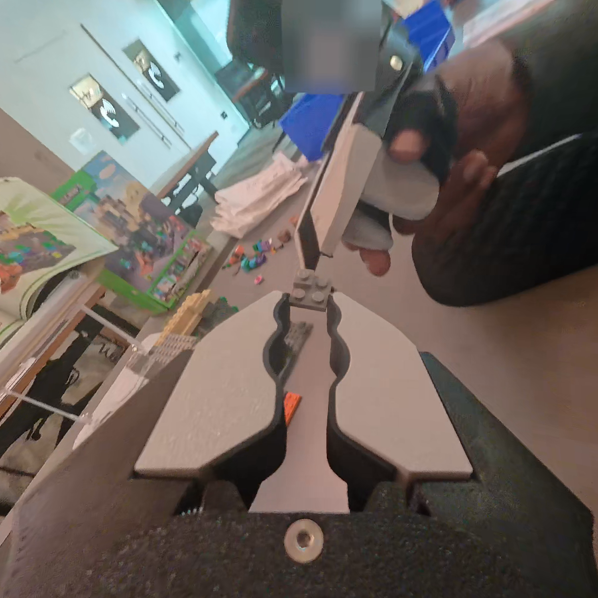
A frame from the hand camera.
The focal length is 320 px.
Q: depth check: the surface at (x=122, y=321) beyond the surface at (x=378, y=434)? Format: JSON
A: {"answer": true}
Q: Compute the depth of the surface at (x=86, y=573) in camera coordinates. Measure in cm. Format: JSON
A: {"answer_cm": 4.4}
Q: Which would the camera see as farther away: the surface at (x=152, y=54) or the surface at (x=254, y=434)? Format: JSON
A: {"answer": "surface at (x=152, y=54)"}
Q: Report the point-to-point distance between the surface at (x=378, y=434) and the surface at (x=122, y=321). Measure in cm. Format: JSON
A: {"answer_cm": 220.0}
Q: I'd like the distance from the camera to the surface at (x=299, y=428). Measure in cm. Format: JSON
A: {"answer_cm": 27.2}
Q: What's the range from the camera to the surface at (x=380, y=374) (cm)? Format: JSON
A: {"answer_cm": 8.4}
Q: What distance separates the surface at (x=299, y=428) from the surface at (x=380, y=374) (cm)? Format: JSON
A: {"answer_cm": 21.1}
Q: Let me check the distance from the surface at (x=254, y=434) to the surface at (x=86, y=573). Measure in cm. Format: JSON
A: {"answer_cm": 3.3}
